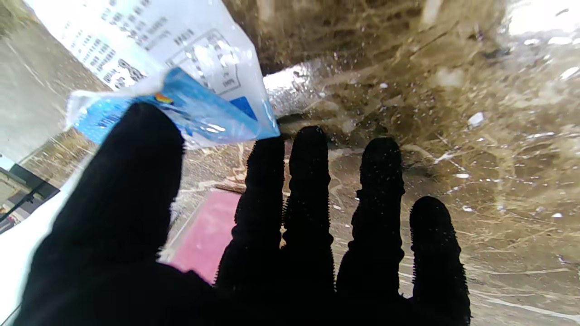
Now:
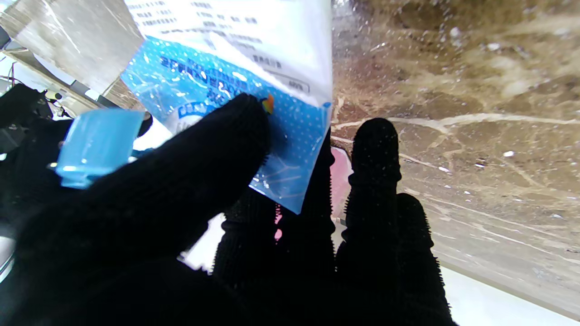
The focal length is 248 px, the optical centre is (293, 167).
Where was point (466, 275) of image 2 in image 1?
out of view
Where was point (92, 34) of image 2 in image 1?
[10, 92]
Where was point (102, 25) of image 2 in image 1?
[22, 83]
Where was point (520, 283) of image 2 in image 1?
out of view
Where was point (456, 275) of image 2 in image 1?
out of view
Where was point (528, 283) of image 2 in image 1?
out of view
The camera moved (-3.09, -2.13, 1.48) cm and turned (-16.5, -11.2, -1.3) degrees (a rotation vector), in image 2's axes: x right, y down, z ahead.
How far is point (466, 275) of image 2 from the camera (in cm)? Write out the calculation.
Same point in image 1: out of view, so can't triangulate
Depth ≈ 49.8 cm
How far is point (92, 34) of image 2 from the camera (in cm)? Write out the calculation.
Same point in image 1: (10, 92)
Lens distortion: too large to triangulate
Depth ≈ 27.2 cm
